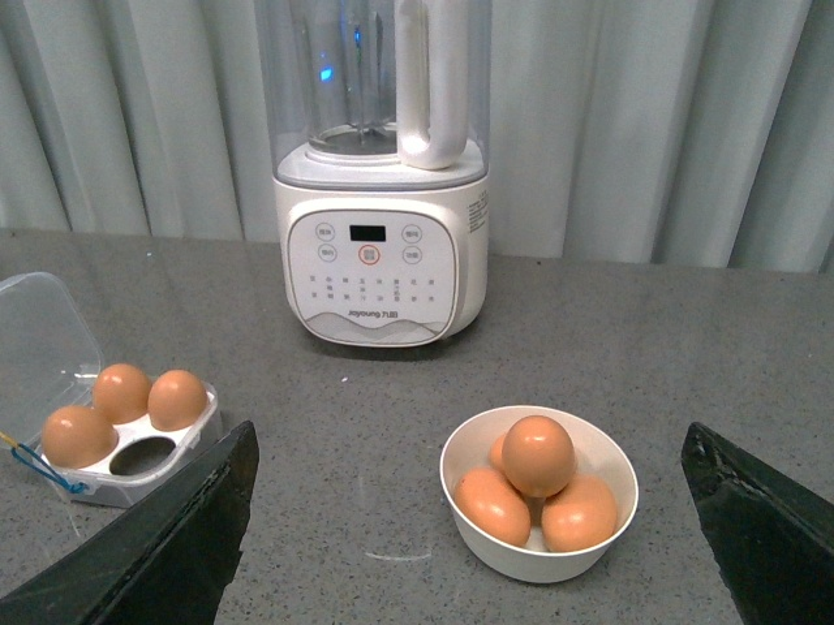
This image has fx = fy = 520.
To be in line with the bowl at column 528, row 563, the fingertips should slide 5.3 cm right.
The lateral offset of the egg at column 580, row 514 from the gripper fingertips is 8.7 cm right.
In the pointing direction, the distance still to close between the jaws and the bowl is 10.6 cm.
